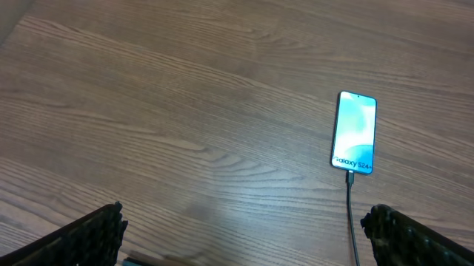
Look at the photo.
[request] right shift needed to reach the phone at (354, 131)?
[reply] Yes.
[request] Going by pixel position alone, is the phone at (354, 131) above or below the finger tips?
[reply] Above.
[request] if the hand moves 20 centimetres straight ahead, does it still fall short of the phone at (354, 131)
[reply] Yes.
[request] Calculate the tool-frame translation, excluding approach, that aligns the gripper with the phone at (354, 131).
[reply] 22.2 centimetres to the right, 12.6 centimetres down.
